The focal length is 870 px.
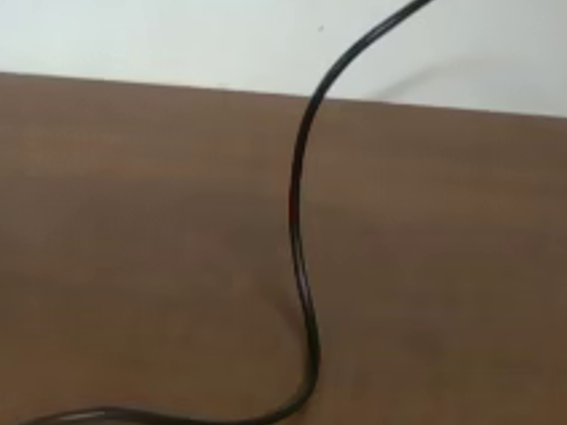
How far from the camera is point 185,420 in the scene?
13.37 inches

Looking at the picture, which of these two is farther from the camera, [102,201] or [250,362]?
[102,201]

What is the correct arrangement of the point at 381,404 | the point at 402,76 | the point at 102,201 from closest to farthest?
the point at 381,404
the point at 102,201
the point at 402,76

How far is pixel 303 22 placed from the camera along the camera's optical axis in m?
0.600

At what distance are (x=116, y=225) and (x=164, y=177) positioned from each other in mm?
58

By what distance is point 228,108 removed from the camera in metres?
0.606

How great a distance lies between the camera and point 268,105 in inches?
24.12

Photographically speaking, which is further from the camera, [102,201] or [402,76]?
[402,76]

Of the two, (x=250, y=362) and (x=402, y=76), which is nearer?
(x=250, y=362)

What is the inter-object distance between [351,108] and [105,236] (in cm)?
22.7

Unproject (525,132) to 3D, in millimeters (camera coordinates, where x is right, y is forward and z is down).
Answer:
(155, 585, -53)

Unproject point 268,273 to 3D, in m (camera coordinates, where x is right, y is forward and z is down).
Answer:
(-0.008, 0.432, 0.030)

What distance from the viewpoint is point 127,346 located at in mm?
379

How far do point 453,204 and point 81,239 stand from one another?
0.680 feet

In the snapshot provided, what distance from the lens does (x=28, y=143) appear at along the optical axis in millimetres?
551

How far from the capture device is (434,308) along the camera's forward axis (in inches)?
16.29

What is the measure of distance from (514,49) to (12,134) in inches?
13.25

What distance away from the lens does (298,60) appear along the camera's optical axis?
614 mm

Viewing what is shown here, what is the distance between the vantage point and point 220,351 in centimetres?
38.1

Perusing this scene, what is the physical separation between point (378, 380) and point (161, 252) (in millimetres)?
136

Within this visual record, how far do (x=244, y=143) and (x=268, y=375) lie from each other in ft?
0.734

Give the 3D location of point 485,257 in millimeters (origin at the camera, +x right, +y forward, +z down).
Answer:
(101, 455, 23)

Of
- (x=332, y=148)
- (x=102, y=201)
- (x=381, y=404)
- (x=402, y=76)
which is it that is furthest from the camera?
(x=402, y=76)
